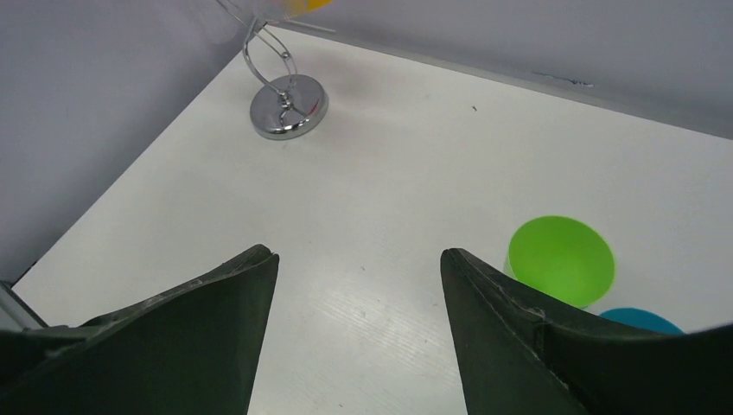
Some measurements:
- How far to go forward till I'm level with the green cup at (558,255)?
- Close to 10.9 centimetres.
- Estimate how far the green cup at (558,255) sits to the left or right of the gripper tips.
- 18.8 centimetres right, more or less.
